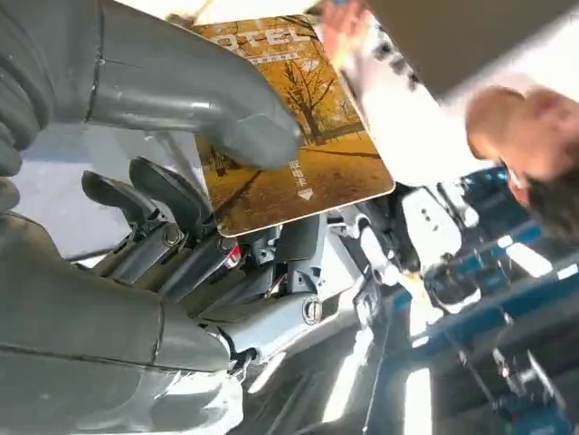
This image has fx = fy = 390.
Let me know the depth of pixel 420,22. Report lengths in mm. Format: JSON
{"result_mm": 258}
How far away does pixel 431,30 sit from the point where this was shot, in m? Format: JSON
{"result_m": 0.254}
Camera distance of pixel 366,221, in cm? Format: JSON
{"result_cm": 190.2}
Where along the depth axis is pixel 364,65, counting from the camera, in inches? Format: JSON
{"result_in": 32.1}
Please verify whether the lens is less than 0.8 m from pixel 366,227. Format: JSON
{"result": false}
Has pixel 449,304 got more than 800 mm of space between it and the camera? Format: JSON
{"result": true}
